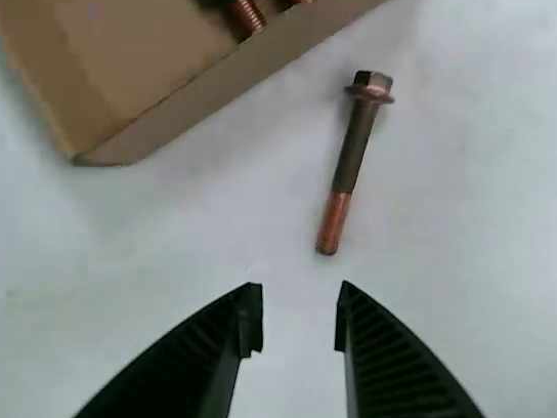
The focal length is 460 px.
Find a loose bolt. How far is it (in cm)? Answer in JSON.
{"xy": [355, 166], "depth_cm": 18.8}
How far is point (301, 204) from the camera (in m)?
0.203
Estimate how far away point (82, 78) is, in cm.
19.6
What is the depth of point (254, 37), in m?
0.144
